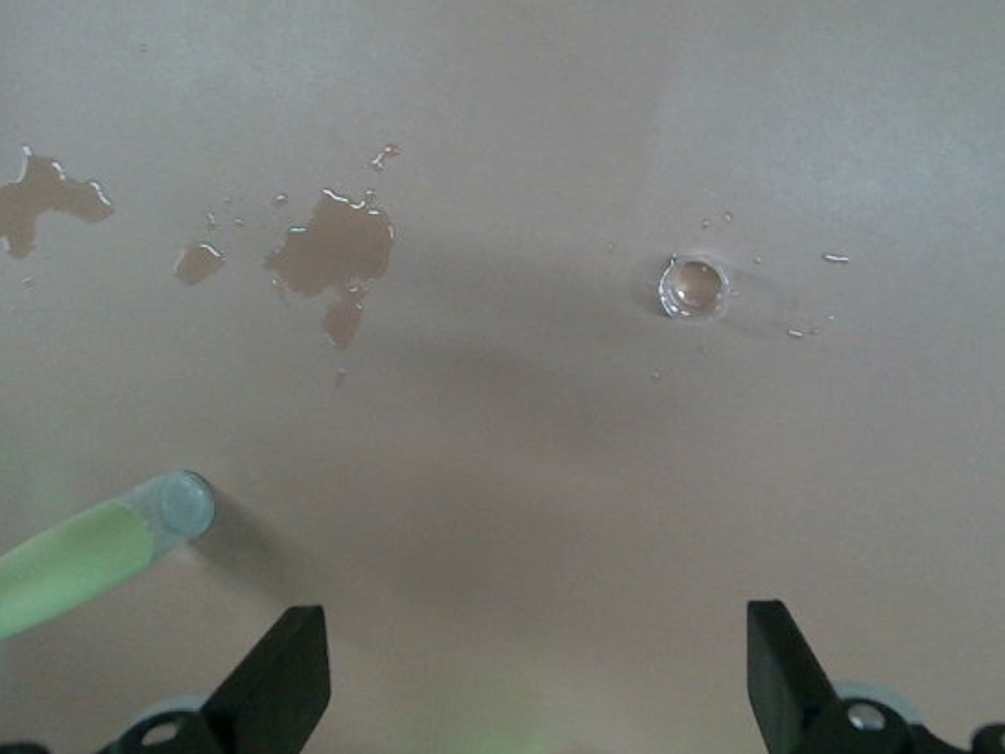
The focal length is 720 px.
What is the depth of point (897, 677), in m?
0.61
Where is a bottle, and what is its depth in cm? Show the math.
Position in the image: (85, 563)
Opposite edges: (76, 515), (112, 587)
Span in pixels = sqrt((112 - 76)^2 + (587 - 515)^2) = 80 px
Actual span: about 7.0 cm
Depth = focal length * actual span / span in pixels = 720 * 7.0 / 80 = 63.0 cm
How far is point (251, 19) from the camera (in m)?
0.61
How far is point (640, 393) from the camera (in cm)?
61.0
